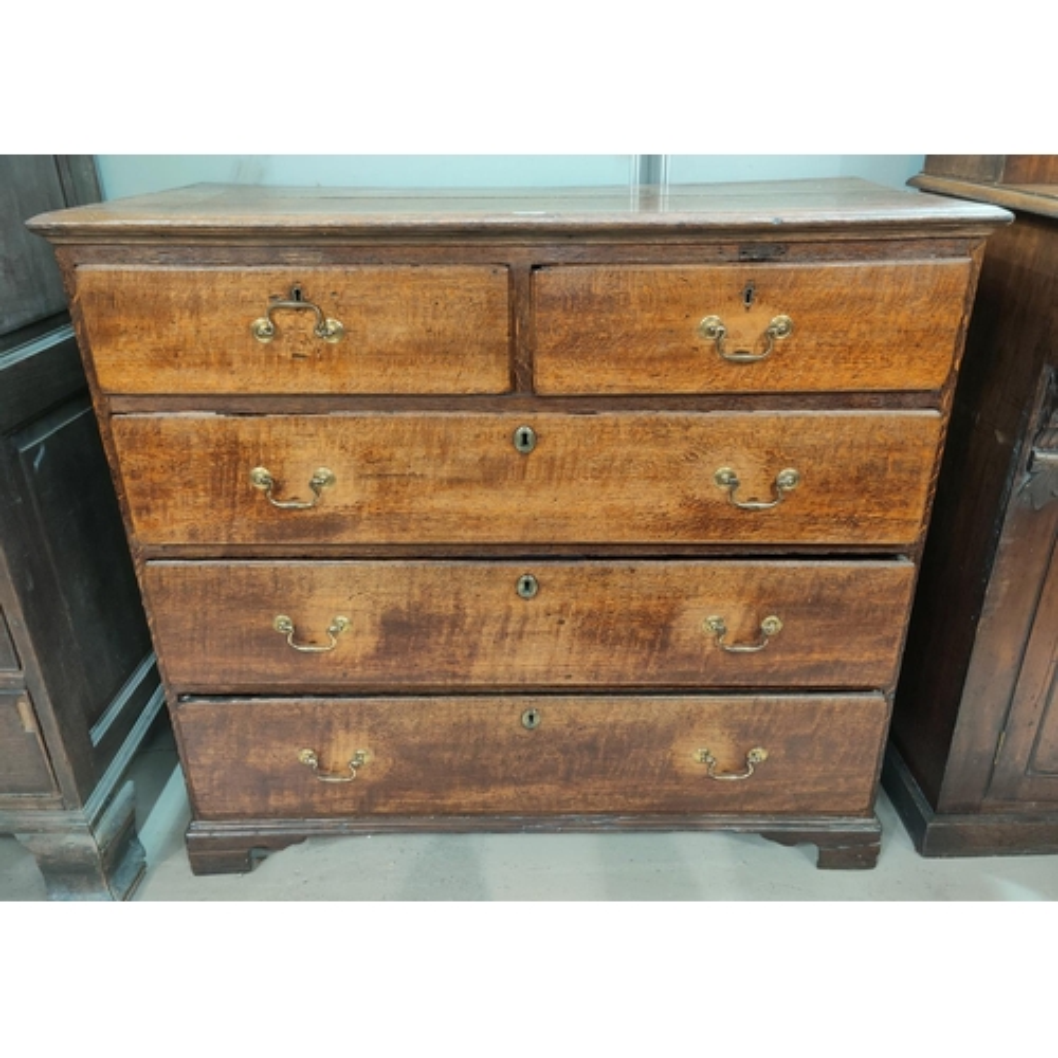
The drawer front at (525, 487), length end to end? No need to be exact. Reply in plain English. That's around 3 feet.
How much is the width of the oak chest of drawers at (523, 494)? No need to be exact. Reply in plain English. Best guess: 3 feet.
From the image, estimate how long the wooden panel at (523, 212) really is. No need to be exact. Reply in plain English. Looks like 3 feet.
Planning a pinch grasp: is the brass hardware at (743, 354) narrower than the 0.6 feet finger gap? yes
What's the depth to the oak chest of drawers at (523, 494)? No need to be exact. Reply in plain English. Somewhere near 5 feet.
